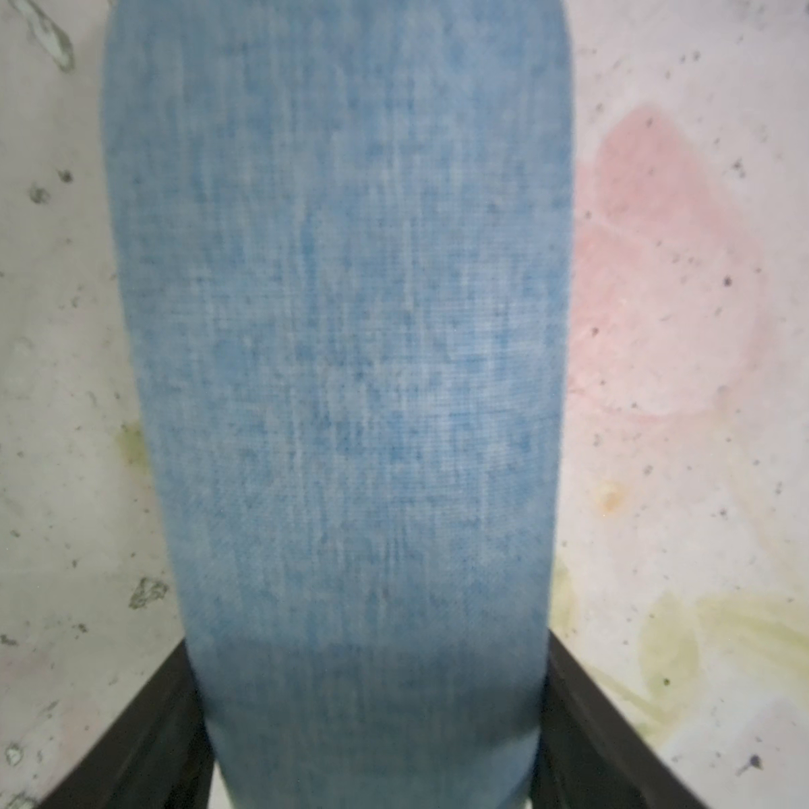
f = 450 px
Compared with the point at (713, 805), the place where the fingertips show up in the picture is higher.
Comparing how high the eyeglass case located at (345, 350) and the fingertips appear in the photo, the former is higher.
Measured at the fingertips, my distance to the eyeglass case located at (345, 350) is 2.6 inches.
